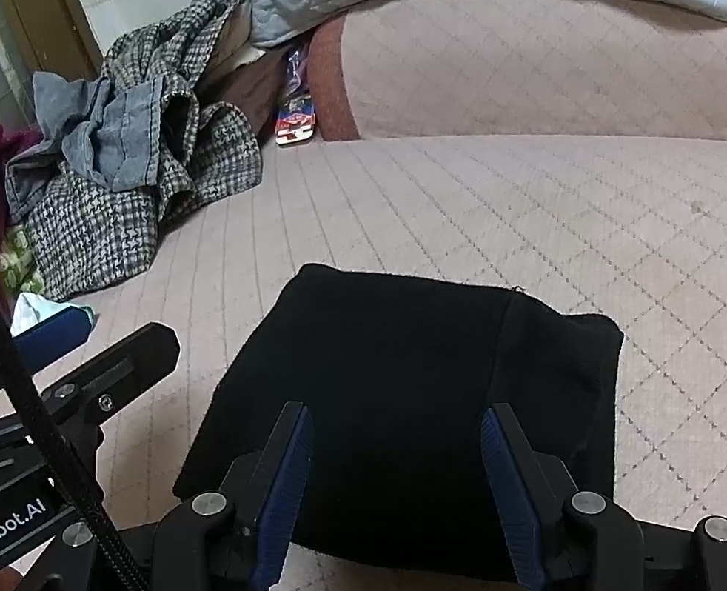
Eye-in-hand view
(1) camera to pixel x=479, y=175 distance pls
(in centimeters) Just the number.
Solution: 42
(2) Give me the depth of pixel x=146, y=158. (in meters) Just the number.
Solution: 0.49
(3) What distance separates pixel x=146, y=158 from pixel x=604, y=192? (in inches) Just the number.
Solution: 20
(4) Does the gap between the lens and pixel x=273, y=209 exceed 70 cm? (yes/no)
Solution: no
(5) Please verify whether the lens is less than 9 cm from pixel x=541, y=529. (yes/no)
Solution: yes
